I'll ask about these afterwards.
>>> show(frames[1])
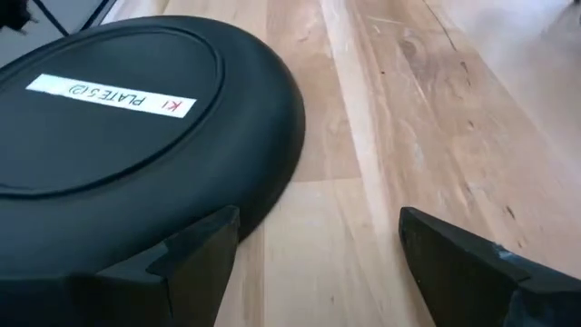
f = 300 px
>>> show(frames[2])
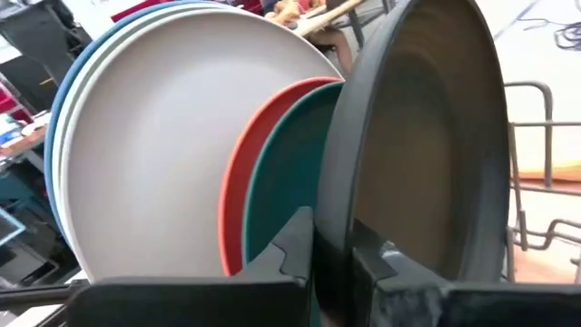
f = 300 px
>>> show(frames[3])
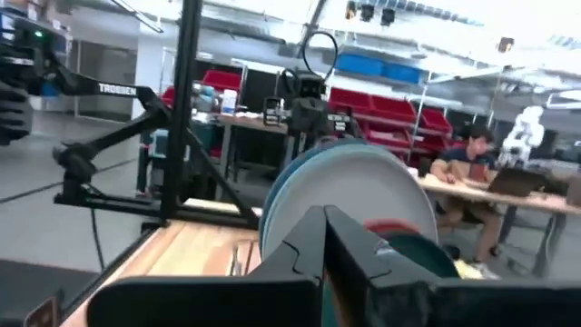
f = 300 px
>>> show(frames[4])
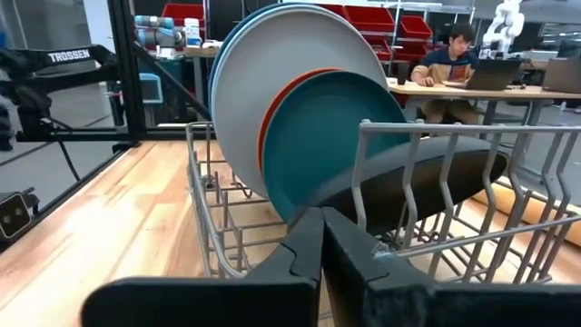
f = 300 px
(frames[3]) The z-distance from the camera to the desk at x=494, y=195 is 216.4 centimeters.
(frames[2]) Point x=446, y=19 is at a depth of 14.4 centimeters.
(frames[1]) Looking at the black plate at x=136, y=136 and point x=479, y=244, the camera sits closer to point x=479, y=244.
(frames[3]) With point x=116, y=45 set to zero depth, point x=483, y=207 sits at -184.9 centimeters.
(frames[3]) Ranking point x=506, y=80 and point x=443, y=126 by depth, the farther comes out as point x=506, y=80.
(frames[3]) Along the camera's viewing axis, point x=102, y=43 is 432.9 centimeters out.
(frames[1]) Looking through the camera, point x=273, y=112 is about 13.0 centimeters away.
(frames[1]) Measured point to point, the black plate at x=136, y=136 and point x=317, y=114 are 8.8 centimeters apart.
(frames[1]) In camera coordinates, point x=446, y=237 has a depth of 7.9 centimeters.
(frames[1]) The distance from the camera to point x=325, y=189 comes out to 13.0 centimeters.
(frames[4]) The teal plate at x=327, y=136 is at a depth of 31.1 centimeters.
